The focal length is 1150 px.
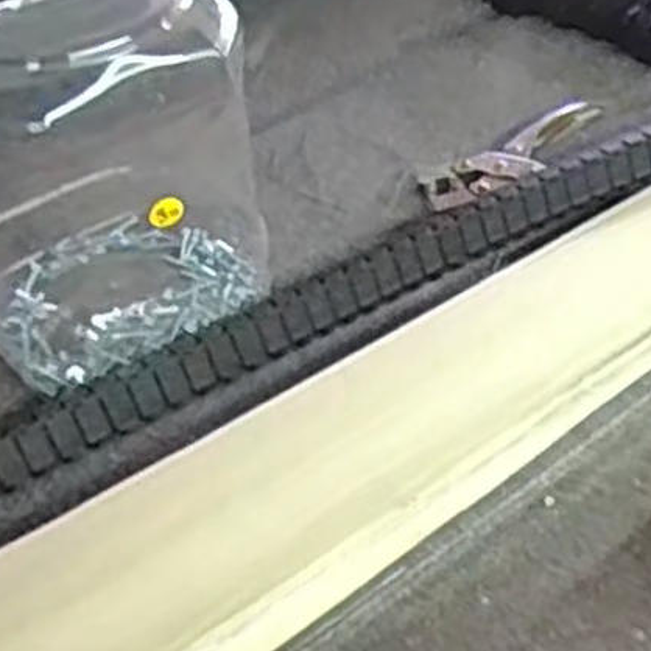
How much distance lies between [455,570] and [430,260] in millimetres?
215

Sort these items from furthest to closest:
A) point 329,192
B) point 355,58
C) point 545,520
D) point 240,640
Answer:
point 355,58, point 329,192, point 545,520, point 240,640

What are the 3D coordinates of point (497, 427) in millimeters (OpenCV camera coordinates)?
(85, 50, 557)

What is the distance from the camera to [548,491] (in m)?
0.570

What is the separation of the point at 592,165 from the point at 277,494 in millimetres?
325

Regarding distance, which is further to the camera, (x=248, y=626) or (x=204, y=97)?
(x=204, y=97)

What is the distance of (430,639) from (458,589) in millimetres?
31

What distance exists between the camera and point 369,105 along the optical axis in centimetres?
87.0

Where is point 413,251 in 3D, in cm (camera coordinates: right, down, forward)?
(5.3, -4.4, 68.5)

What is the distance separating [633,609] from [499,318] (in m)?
0.164

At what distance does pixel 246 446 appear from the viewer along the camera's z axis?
536mm

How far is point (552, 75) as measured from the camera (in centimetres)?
88.8

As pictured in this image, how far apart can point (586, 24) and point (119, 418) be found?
528 mm

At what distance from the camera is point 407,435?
0.546 meters

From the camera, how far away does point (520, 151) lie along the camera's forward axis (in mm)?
784

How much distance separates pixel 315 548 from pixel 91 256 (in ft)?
1.042

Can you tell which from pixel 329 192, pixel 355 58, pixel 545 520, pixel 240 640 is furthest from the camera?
pixel 355 58

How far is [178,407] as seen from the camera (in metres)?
0.636

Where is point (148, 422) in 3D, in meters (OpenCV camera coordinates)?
(-0.094, 0.053, 0.628)

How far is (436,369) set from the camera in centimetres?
57.0

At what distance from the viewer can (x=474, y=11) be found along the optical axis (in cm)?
98.3

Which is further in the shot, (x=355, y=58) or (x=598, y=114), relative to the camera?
(x=355, y=58)
